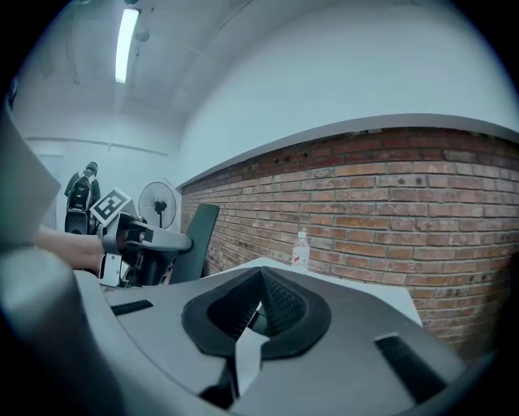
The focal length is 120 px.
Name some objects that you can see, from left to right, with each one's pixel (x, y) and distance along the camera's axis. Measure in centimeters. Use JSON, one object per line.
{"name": "electric fan", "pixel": [156, 202], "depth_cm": 162.4}
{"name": "clear plastic bottle", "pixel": [301, 248], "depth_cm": 46.4}

